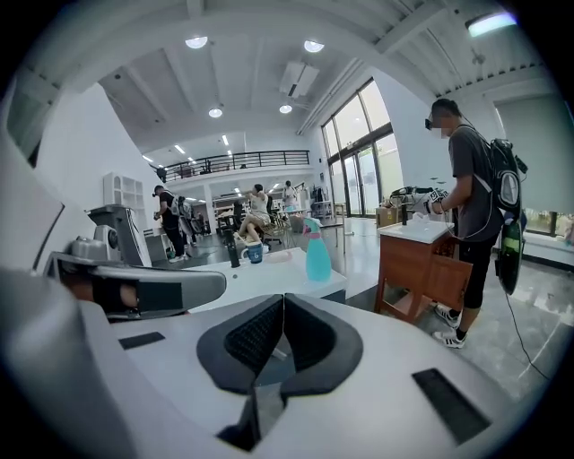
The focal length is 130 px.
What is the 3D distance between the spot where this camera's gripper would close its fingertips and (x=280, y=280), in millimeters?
349

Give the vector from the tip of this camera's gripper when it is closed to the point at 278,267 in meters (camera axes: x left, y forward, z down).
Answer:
(0.023, 0.434, 0.111)

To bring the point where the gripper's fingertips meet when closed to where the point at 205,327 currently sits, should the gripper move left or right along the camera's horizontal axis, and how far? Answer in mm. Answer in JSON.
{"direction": "left", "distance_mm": 35}

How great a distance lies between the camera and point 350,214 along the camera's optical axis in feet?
15.569

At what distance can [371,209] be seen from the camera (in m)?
3.844

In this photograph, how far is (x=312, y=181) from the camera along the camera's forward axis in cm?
602.2

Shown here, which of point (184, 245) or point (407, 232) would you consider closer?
point (407, 232)

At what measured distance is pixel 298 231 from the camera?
11.314 feet

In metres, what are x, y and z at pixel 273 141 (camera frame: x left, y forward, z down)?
(0.569, 5.439, -3.859)

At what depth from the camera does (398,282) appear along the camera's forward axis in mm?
774

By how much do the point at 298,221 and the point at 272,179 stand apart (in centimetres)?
323.1

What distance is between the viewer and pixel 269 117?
16.109 ft

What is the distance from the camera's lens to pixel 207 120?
4.049m

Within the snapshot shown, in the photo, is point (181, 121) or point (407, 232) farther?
point (181, 121)

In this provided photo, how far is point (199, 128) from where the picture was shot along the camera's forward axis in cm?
412.1

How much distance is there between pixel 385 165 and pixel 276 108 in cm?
466.3

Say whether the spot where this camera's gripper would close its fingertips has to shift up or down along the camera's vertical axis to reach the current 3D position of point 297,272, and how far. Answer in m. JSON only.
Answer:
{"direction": "down", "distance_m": 0.110}

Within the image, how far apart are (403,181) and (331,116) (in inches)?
155.44

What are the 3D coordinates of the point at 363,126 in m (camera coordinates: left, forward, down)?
(-2.367, 3.228, -3.070)

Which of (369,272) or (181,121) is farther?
(181,121)

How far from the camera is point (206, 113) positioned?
3.844m

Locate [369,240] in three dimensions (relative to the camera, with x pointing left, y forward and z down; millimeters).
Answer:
(-1459, 2129, 229)

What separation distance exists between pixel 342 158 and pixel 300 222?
3.164 m

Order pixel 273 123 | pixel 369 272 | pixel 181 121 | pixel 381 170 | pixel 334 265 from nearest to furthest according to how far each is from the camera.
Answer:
1. pixel 369 272
2. pixel 334 265
3. pixel 381 170
4. pixel 181 121
5. pixel 273 123

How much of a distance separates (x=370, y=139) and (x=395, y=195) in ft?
6.666

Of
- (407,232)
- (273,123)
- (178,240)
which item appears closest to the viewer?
(407,232)

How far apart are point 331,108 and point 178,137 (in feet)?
19.782
